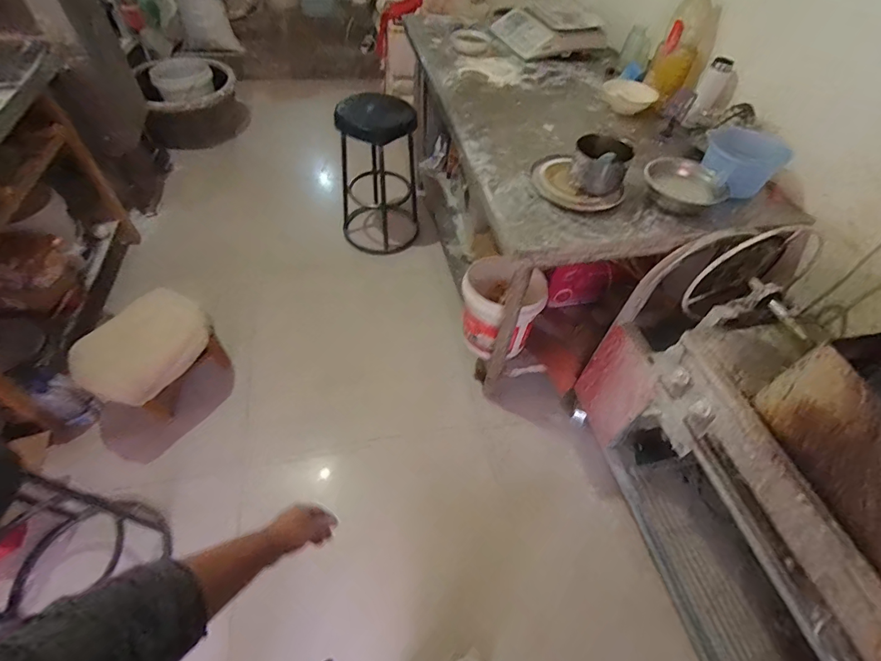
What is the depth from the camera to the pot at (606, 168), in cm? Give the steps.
Edge pixels: (600, 134), (600, 197)
Physical span parallel to the image plane ≈ 15.0 cm
Apparent span = 197 - 134 = 63 px
Focal length ≈ 420 px
Depth = focal length * physical span / apparent span = 420 * 15.0 / 63 = 100.0 cm
